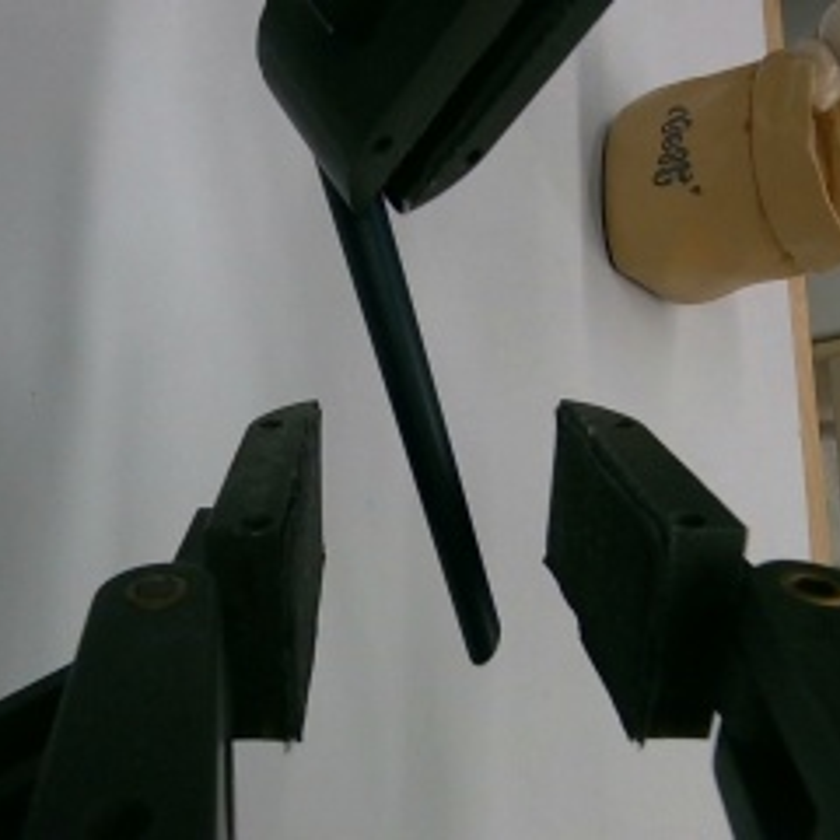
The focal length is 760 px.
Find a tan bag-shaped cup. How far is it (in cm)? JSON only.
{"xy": [740, 173], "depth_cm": 25.3}
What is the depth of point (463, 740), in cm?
20.6
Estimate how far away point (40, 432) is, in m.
0.143
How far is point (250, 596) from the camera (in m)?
0.071
